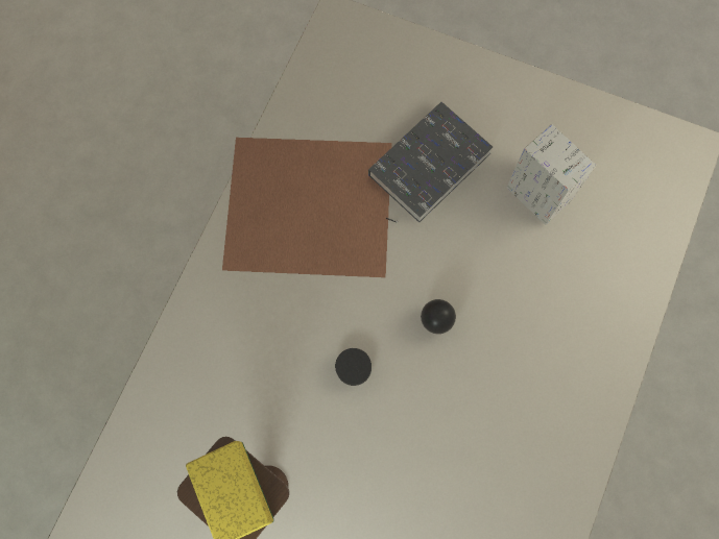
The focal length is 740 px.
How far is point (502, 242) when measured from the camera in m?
1.277

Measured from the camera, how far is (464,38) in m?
2.260

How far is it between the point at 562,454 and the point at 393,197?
51.6 cm

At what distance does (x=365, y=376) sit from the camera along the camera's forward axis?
1200mm

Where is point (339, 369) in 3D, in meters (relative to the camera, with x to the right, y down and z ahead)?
(-0.032, 0.164, 1.205)

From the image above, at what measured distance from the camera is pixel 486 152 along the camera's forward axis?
129.0 cm

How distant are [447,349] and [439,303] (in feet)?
0.284

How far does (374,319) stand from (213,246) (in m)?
0.310

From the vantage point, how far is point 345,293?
126.2cm

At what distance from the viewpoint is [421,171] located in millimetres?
1285

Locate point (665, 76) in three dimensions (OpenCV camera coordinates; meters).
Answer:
(0.914, -0.577, 2.205)

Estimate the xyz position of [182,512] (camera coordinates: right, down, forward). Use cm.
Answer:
(-28.4, 38.9, 117.6)

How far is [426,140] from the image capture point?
4.266 ft

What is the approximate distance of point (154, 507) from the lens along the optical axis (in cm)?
117.9

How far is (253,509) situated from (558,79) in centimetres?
93.7

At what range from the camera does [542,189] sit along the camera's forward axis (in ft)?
3.911

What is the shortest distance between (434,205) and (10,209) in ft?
4.734
